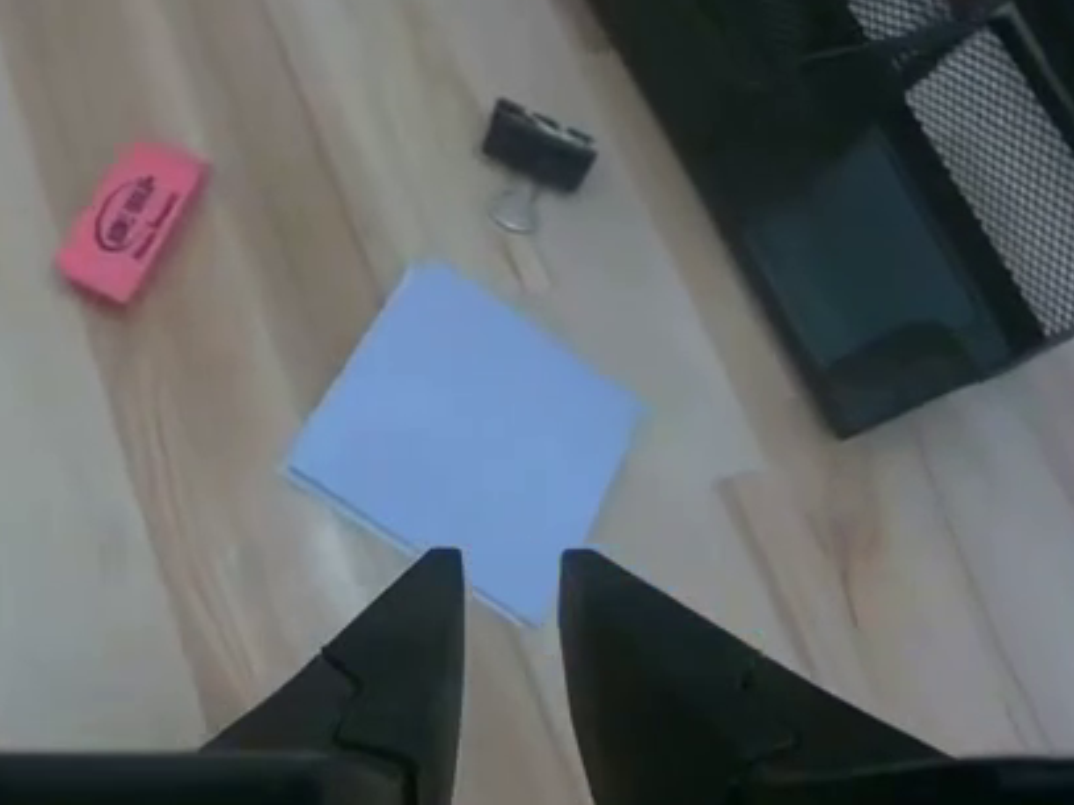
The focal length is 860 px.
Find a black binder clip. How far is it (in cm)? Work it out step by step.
Position in the image: (531, 146)
Endpoints: (501, 228), (550, 119)
Span in the image = sqrt((550 - 501)^2 + (228 - 119)^2) = 120 px
Actual span ≈ 3.5 cm
Distance from the camera = focal length * actual span / span in the image = 860 * 3.5 / 120 = 25.1 cm
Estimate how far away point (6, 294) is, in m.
0.211
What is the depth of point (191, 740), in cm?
19.3
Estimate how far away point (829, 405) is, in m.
0.262
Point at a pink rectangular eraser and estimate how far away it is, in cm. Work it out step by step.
Position in the image: (146, 193)
Endpoints: (93, 196), (166, 238)
Span in the image = sqrt((166 - 93)^2 + (238 - 196)^2) = 84 px
Actual span ≈ 2.1 cm
Distance from the camera = focal length * actual span / span in the image = 860 * 2.1 / 84 = 21.5 cm
